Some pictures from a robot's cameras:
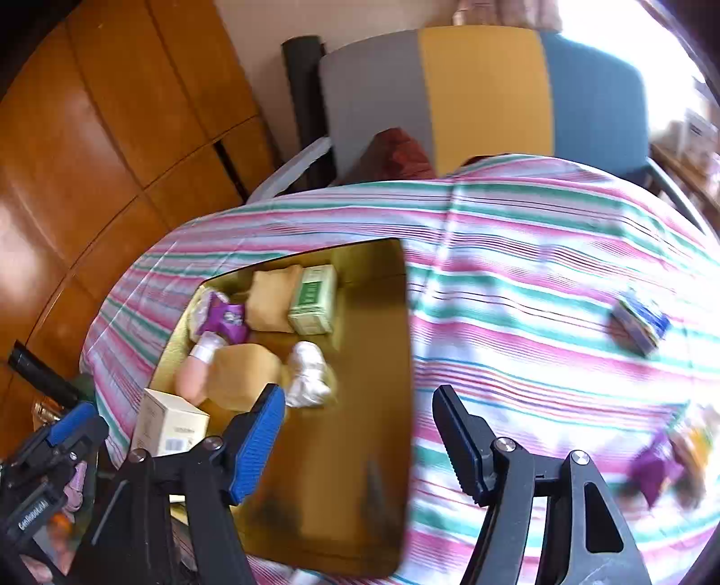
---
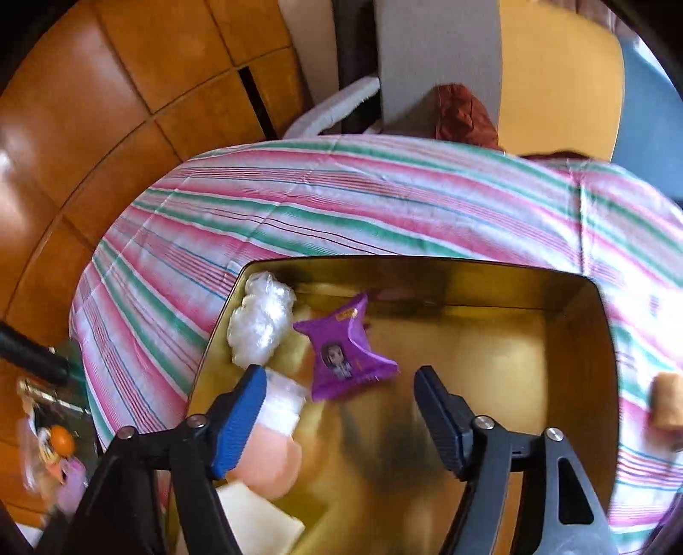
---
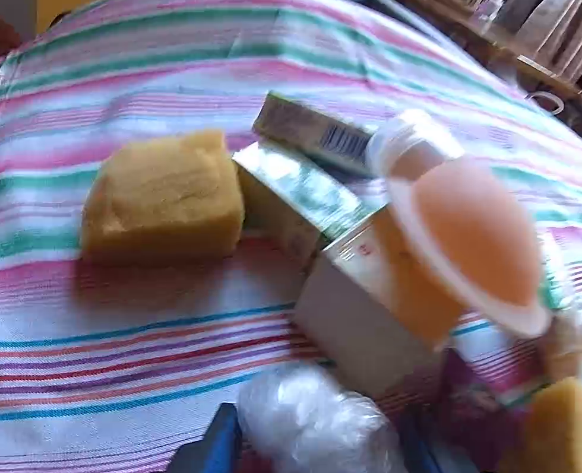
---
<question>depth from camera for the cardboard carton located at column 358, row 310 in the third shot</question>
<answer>Approx. 0.123 m.</answer>
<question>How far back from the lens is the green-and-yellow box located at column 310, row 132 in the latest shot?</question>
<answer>Approx. 0.187 m.</answer>
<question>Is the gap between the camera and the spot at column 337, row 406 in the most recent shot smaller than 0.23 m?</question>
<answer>Yes.</answer>
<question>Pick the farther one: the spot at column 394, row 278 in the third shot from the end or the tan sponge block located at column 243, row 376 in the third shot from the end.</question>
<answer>The spot at column 394, row 278 in the third shot from the end.</answer>
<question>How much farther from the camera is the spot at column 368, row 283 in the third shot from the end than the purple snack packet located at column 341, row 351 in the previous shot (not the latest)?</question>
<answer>0.149 m.</answer>
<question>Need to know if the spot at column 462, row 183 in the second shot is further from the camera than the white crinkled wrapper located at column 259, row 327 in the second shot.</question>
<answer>Yes.</answer>
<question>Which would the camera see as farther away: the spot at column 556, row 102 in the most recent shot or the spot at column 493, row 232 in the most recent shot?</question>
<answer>The spot at column 556, row 102 in the most recent shot.</answer>
